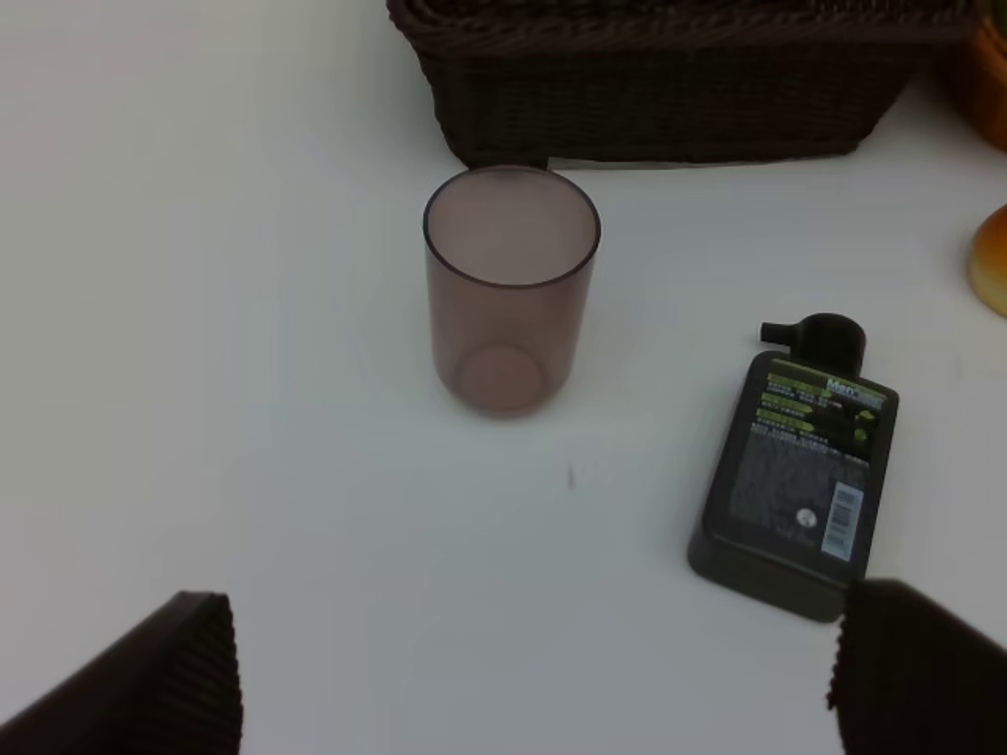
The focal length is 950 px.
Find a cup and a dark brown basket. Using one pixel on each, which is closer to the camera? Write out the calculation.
Cup: pixel (512, 232), depth ≈ 41.2 cm
Dark brown basket: pixel (537, 79), depth ≈ 46.5 cm
Comparison: 41.2 < 46.5
Closer: cup
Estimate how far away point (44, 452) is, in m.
0.414
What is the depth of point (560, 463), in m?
0.426
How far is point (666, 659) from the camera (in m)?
0.378
